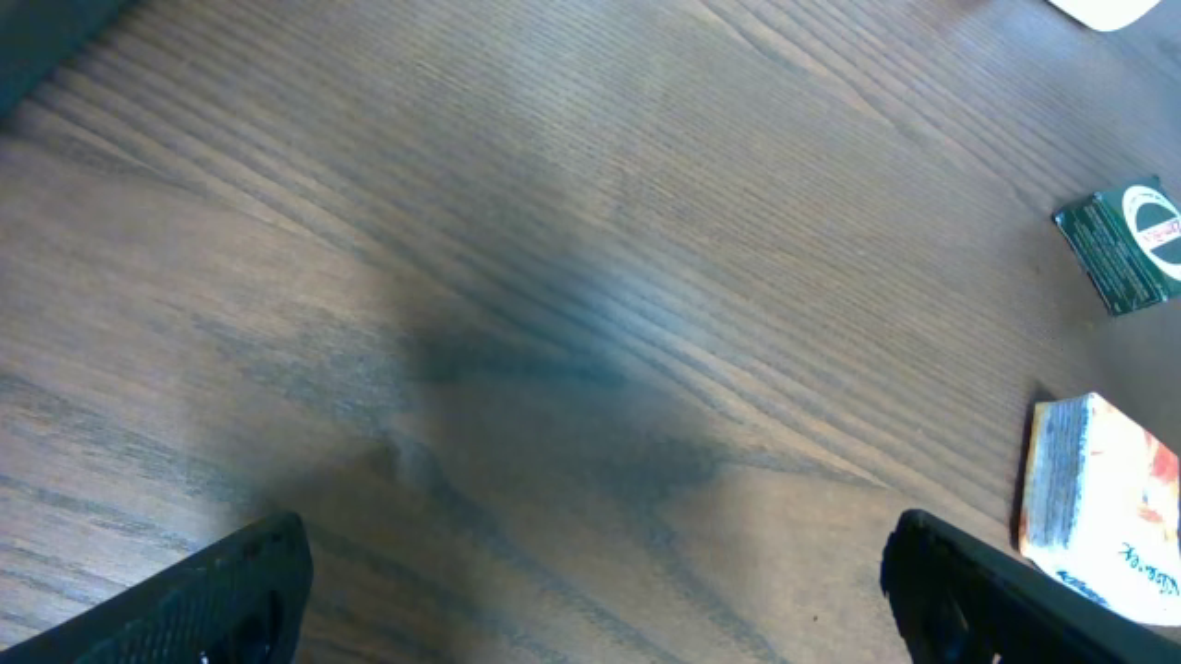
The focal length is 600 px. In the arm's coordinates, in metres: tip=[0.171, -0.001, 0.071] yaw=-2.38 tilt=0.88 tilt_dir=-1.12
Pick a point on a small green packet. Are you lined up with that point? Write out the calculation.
Small green packet: pixel (1121, 227)
Going straight down, the gripper lands at: (486, 552)
Error right in the image ~ 0.307 m
Error up in the image ~ 0.157 m
Image right, in the arm's axes = (cos(yaw), sin(yaw)) = (cos(-2.38), sin(-2.38)) = (-0.724, -0.690)
Image up, in the arm's axes = (-sin(yaw), cos(yaw)) = (0.690, -0.724)
Move = error right * image right + error up * image up = 0.307 * (-0.724, -0.690) + 0.157 * (0.690, -0.724) = (-0.114, -0.325) m
Goal = tip + move = (0.171, -0.001) + (-0.114, -0.325) = (0.057, -0.326) m
Length of the move = sqrt((-0.114)**2 + (-0.325)**2) = 0.344 m
Lined up (within 0.02 m)? 0.344 >= 0.02, so no
